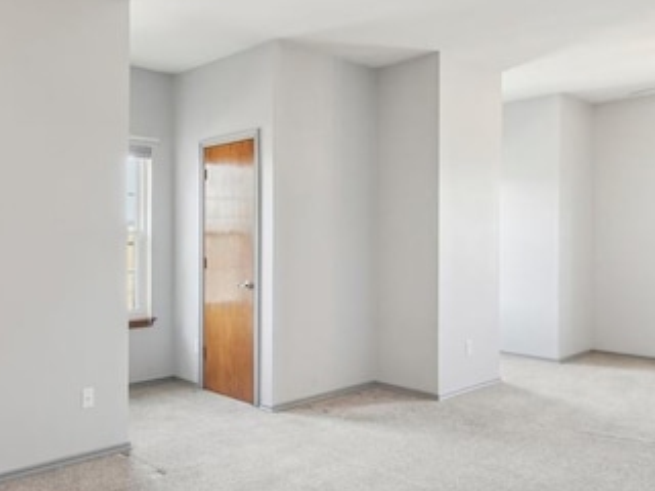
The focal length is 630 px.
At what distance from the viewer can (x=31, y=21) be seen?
3.23 m

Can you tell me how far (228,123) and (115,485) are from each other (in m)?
2.99

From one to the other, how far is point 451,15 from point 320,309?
93.2 inches

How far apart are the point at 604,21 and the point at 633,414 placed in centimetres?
283

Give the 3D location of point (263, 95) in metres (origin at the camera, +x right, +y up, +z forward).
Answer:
(-0.52, 1.16, 4.86)

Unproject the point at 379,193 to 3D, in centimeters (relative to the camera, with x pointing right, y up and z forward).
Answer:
(42, 46, 568)

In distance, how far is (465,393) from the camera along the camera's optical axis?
550 cm

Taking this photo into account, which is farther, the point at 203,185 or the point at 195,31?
the point at 203,185

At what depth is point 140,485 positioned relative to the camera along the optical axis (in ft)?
10.5

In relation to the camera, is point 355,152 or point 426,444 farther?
point 355,152

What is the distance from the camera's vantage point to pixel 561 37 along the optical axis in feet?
16.5

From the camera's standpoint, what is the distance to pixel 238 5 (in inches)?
157

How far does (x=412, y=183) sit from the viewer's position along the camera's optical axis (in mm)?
5474

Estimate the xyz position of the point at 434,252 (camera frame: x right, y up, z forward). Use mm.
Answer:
(832, -57, 5325)

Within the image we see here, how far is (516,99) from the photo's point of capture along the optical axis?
7282 mm

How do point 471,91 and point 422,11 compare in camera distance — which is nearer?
point 422,11

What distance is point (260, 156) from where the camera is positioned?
16.0 feet

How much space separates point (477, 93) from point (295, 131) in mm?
1761

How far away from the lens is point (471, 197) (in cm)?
568

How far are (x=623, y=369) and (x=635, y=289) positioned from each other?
1.11 m

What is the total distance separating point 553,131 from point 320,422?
4.26 m
